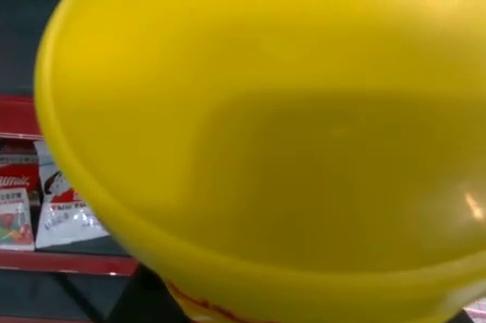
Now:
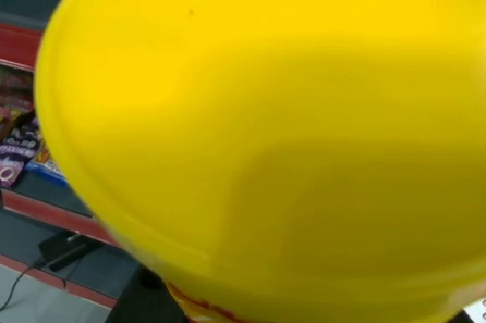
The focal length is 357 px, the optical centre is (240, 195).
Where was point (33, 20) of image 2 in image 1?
out of view
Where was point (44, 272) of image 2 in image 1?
out of view
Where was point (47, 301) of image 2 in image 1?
out of view
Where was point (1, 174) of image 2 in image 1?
out of view
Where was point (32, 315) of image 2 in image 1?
out of view
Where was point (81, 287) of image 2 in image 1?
out of view
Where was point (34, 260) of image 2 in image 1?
out of view
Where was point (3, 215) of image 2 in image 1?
out of view
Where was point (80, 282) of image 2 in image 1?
out of view
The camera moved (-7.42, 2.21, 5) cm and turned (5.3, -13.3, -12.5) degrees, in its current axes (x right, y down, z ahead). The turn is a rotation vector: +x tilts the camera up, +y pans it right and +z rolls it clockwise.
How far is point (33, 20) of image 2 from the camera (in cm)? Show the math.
Match in image 1: out of view, so can't triangulate
Estimated depth ≈ 35.6 cm
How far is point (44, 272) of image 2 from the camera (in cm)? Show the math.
Match in image 1: out of view, so can't triangulate
Estimated depth ≈ 109.0 cm
